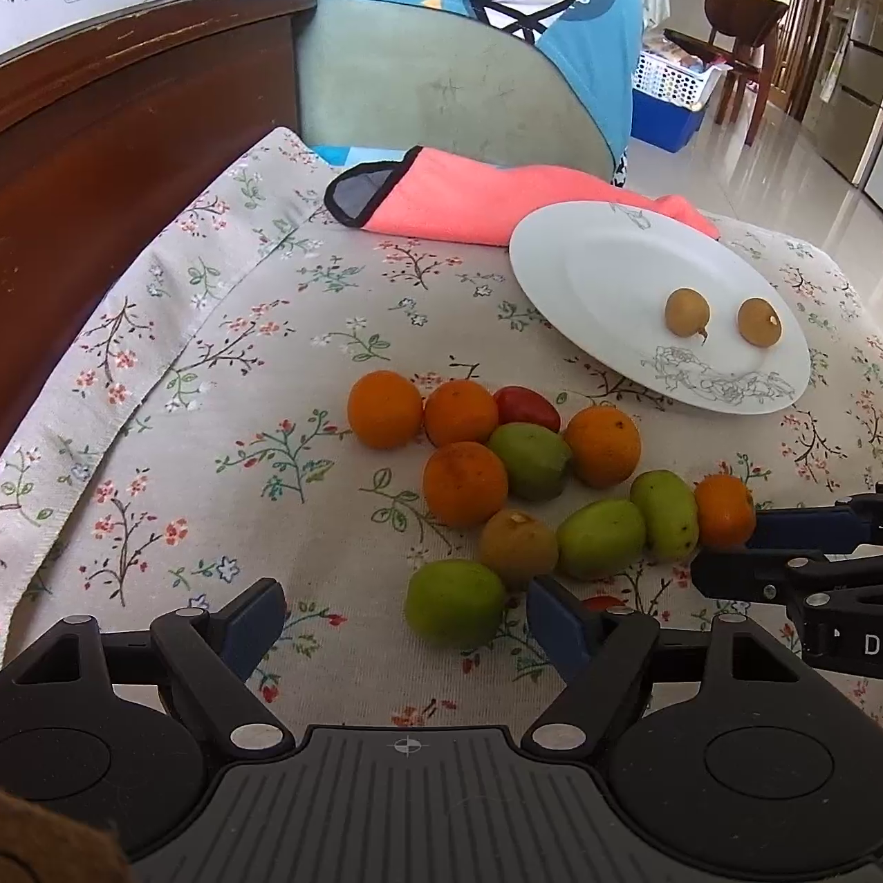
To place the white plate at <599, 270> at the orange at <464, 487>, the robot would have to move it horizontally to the left in the image.
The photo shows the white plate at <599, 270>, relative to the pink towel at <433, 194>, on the right.
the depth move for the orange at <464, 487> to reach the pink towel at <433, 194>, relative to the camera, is farther
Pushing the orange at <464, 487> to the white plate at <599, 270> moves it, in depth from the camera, farther
